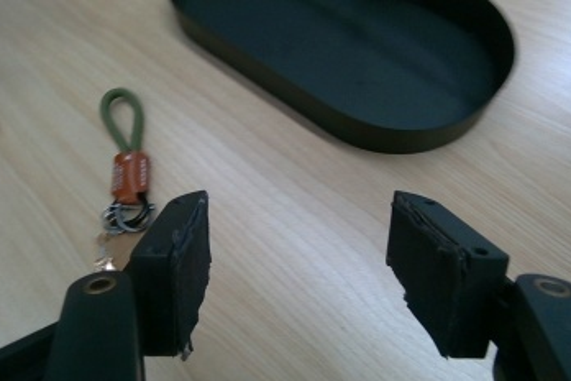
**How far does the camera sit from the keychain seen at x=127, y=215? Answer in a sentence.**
Measured from the camera, the keychain seen at x=127, y=215 is 23.5 centimetres away.

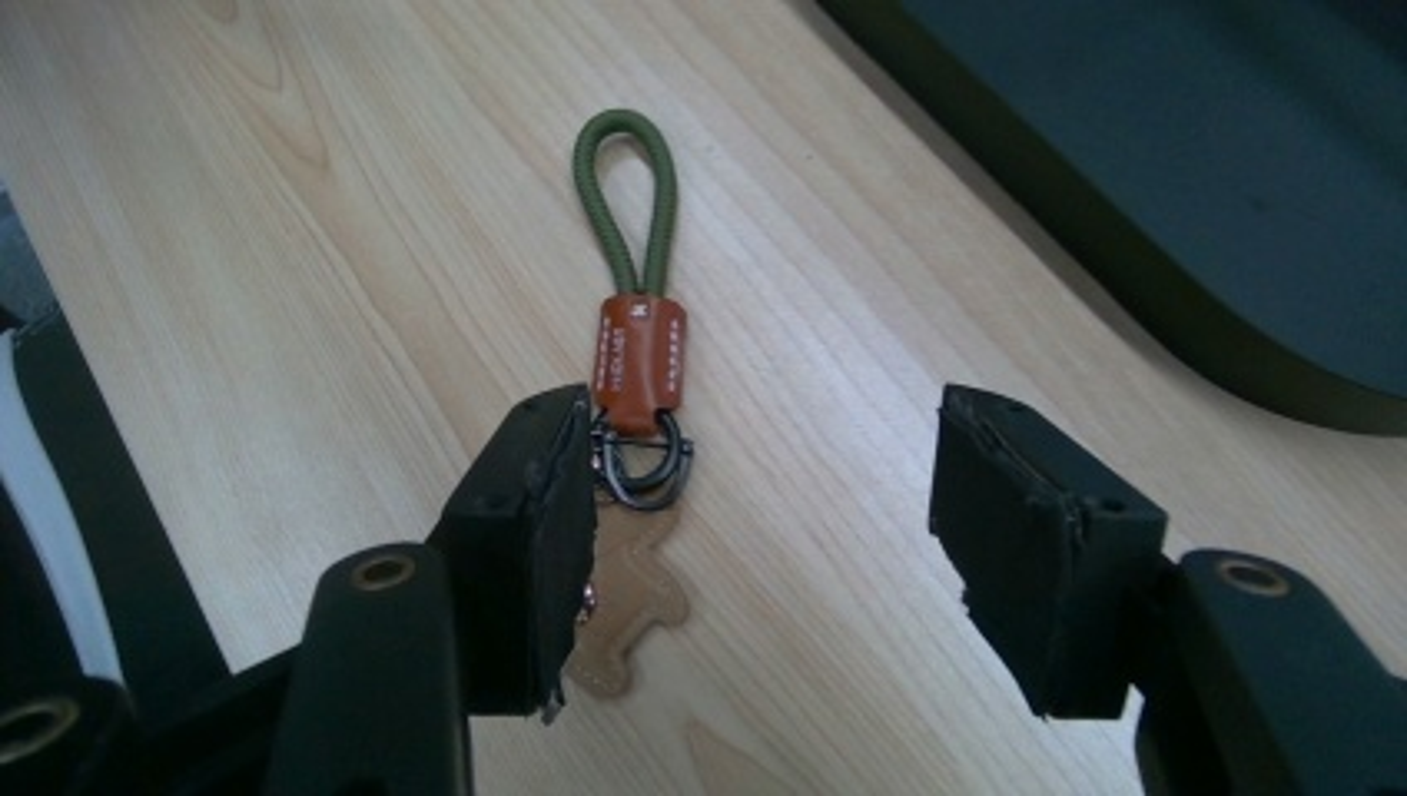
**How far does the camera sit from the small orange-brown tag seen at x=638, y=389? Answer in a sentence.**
Measured from the camera, the small orange-brown tag seen at x=638, y=389 is 20.0 centimetres away.

